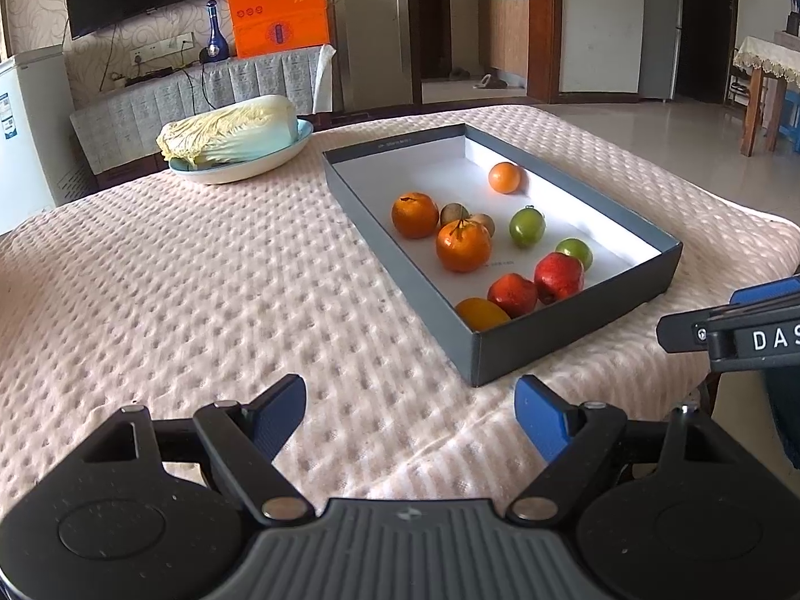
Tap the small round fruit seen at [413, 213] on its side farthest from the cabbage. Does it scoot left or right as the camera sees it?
left
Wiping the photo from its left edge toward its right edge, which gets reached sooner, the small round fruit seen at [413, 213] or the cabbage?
the cabbage
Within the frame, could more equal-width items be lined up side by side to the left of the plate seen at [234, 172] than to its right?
no
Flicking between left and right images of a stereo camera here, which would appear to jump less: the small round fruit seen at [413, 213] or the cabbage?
the cabbage
